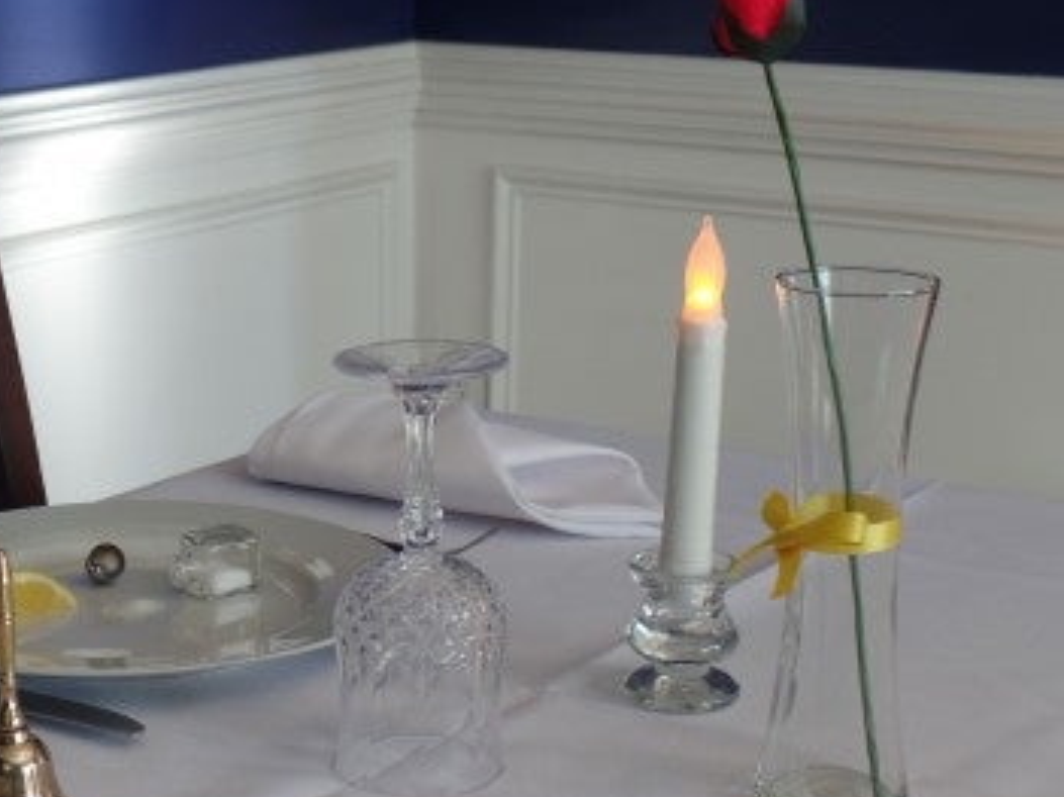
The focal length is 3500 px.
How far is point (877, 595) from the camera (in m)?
1.390
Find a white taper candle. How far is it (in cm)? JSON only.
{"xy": [695, 413], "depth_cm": 147.9}
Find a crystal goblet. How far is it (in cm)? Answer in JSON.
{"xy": [419, 613], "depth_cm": 146.8}
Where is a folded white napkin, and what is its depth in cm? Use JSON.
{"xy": [462, 465], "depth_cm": 178.0}
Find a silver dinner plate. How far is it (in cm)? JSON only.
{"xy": [119, 610], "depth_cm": 163.0}
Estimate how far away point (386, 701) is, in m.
1.479
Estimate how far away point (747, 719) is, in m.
1.516
